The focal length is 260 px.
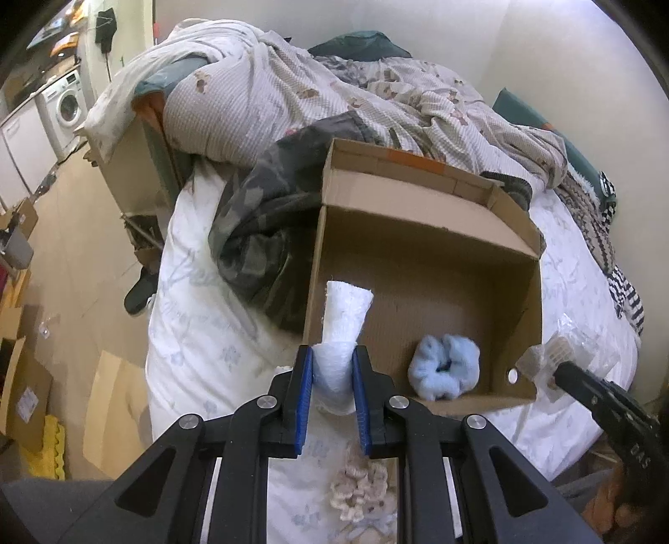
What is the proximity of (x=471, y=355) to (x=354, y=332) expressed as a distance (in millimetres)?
215

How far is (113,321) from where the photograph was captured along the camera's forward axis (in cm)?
69.0

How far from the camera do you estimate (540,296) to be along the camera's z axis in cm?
24.4

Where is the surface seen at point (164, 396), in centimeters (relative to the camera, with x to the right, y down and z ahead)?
(-20.0, 13.3, 24.1)

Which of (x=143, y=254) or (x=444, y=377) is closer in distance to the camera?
(x=444, y=377)

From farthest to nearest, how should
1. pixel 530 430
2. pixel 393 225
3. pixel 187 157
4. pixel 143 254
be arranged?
pixel 143 254, pixel 187 157, pixel 530 430, pixel 393 225

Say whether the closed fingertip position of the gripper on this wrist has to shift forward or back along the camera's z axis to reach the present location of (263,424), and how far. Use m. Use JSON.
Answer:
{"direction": "back", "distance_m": 0.060}

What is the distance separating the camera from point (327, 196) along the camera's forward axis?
0.801 ft

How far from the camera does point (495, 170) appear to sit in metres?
0.437

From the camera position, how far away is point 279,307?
0.298 meters

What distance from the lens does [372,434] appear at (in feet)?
0.216

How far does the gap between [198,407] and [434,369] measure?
27.9cm

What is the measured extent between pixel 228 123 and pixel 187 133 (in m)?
0.077

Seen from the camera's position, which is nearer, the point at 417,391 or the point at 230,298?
the point at 417,391

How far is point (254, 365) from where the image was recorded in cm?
28.1

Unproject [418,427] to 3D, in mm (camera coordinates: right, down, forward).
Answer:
(25, 42, 64)

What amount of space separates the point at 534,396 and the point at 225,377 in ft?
1.225

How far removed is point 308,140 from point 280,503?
490 millimetres

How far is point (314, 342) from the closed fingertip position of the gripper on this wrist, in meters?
0.086

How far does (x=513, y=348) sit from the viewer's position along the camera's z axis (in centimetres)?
27.9

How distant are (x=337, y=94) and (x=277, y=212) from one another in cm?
48.1

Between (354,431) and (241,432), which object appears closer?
(241,432)

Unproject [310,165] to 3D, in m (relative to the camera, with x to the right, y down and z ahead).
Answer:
(-0.032, -0.187, 0.372)

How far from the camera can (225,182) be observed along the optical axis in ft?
1.373

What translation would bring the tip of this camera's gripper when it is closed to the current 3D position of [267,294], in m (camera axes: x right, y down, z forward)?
(-0.076, -0.023, 0.167)

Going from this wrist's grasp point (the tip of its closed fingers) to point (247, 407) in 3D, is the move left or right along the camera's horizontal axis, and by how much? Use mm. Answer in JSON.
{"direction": "left", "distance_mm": 28}

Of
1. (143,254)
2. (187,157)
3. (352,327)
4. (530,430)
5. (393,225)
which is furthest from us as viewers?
(143,254)
